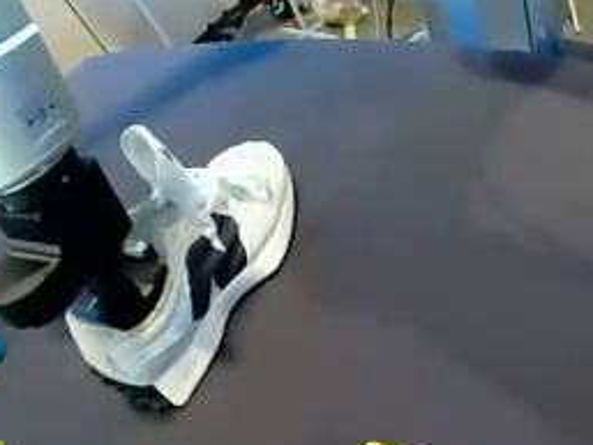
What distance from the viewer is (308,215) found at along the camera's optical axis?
49.8 centimetres

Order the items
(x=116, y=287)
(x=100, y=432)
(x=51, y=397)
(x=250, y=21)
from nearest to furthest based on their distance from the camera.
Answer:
1. (x=116, y=287)
2. (x=100, y=432)
3. (x=51, y=397)
4. (x=250, y=21)

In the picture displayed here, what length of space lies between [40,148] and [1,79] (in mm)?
49

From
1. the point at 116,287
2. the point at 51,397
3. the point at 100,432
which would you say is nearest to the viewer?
the point at 116,287

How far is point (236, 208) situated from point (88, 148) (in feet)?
1.587

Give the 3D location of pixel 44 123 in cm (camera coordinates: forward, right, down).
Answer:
(25.3, -14.3, -6.1)

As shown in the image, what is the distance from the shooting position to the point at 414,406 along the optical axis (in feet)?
1.092

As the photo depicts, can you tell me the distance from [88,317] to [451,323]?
0.285 meters

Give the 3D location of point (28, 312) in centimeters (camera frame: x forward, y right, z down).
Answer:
(27.0, -16.7, 5.6)

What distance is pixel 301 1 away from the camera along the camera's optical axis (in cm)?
255.3

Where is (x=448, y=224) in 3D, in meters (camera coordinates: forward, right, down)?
(0.429, 0.139, 0.000)

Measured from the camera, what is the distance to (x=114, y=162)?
72.3 centimetres

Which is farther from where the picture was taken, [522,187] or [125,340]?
[522,187]

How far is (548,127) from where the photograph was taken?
45.8 cm

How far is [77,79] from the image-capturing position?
1097 millimetres

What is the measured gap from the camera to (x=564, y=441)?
0.900 ft

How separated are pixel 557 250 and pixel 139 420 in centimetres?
39.7

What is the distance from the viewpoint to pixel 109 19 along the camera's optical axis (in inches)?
88.55

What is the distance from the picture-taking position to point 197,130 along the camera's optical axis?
69.0 cm

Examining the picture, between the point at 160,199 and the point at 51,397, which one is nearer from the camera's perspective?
the point at 160,199

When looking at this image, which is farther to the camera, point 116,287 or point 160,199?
point 160,199

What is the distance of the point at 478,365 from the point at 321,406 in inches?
4.92

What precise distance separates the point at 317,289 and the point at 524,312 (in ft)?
0.603
